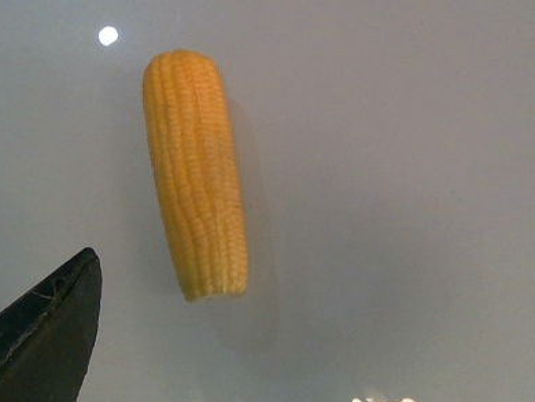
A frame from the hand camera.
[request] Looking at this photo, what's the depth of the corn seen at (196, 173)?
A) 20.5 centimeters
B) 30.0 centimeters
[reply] B
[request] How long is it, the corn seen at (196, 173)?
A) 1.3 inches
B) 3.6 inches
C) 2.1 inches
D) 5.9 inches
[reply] D
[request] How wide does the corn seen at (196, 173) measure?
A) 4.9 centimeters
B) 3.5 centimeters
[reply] A
